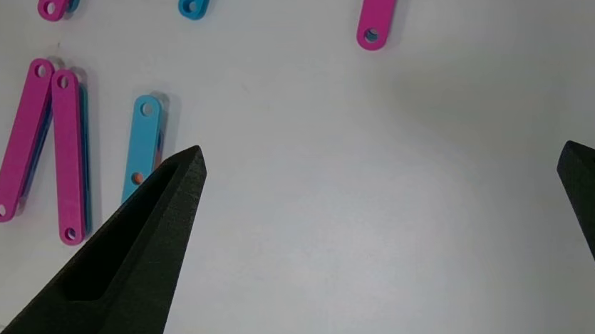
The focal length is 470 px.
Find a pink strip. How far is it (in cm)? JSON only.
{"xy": [33, 100], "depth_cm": 34.0}
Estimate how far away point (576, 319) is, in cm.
29.4
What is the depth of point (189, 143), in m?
0.331
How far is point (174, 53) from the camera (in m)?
0.330
